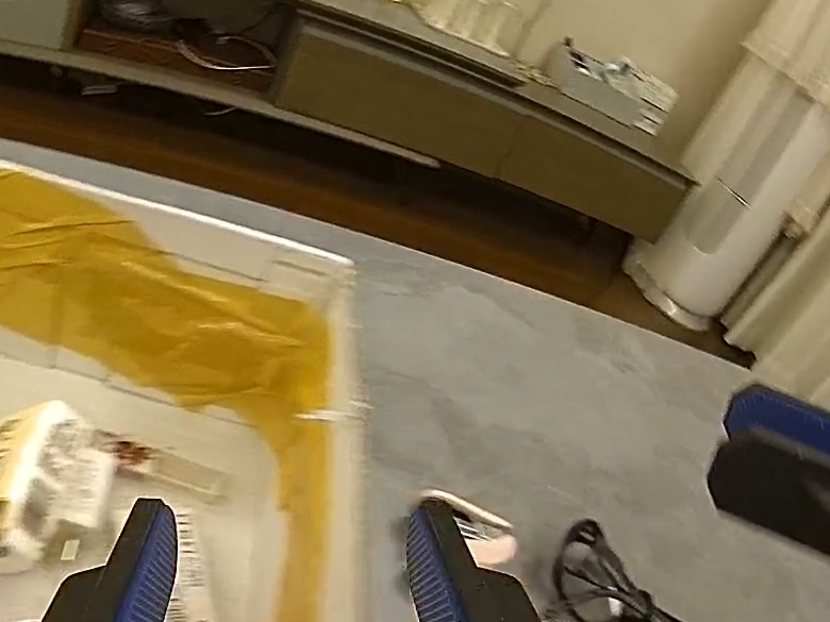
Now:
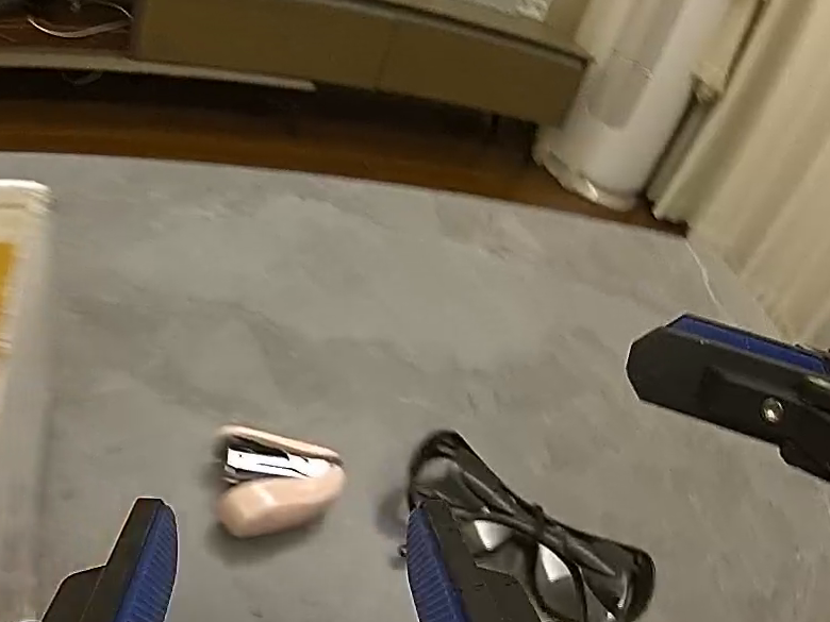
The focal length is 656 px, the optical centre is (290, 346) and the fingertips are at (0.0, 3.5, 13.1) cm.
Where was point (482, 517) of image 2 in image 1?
[609, 594]
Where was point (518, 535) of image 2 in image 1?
[630, 612]
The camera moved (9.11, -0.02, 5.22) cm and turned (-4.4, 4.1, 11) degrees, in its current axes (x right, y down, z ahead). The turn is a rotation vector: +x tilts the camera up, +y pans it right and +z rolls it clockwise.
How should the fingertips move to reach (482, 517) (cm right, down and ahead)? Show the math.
Match in image 1: (609, 594)
Lens distortion: too large to triangulate
Estimated depth ≈ 30.2 cm
Right of the camera ≈ 9.3 cm
Down from the camera ≈ 8.3 cm
Offset = (right, down, depth) − fingertips = (9.3, 8.3, 30.2) − (0.0, 3.5, 13.1) = (9.3, 4.8, 17.1) cm
If I closed now, would that point be between the fingertips? no
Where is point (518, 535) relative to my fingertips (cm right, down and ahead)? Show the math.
Match in image 1: (630, 612)
Lens distortion: too large to triangulate
Estimated depth ≈ 29.9 cm
Right of the camera ≈ 11.2 cm
Down from the camera ≈ 9.3 cm
Offset = (right, down, depth) − fingertips = (11.2, 9.3, 29.9) − (0.0, 3.5, 13.1) = (11.2, 5.8, 16.8) cm
If I closed now, would that point be between the fingertips? no
